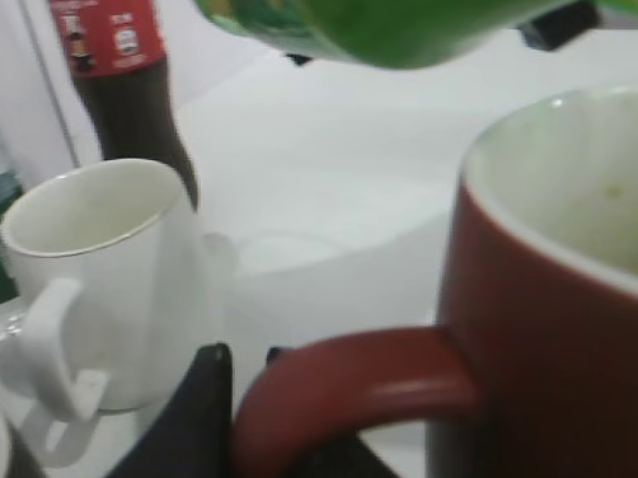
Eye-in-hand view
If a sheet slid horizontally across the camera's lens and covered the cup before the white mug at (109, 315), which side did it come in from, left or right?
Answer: Right.
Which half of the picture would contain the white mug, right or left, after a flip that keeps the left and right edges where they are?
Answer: Left.
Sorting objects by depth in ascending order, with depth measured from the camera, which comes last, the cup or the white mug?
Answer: The white mug.
